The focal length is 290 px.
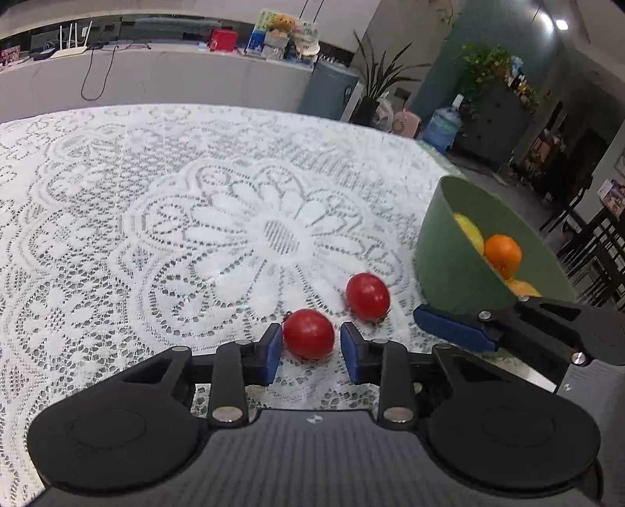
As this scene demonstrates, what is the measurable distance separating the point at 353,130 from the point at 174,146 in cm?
34.1

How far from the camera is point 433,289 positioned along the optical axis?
0.22 metres

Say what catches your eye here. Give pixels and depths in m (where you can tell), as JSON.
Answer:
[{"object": "yellow fruit", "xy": [468, 232]}, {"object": "green bowl", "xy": [445, 257], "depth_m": 0.203}]

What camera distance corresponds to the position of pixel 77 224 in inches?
6.65

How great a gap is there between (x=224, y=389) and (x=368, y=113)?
216.6 cm

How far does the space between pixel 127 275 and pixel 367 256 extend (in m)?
0.20

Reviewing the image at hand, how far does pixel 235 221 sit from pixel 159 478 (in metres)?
0.21

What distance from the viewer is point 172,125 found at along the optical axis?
1.011ft

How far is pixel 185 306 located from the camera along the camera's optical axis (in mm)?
166

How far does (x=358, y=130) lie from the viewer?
0.52m

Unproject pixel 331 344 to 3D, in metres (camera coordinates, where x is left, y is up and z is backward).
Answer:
(-0.009, -0.046, -0.156)

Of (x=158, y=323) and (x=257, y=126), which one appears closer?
(x=158, y=323)

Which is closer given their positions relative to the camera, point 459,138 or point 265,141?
point 265,141

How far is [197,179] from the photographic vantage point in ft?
0.83

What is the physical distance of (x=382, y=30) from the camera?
156.4cm

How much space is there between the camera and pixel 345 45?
5.296ft

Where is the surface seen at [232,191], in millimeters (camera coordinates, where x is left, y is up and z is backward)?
(75, 63, -257)

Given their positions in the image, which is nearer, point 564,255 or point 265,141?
point 265,141
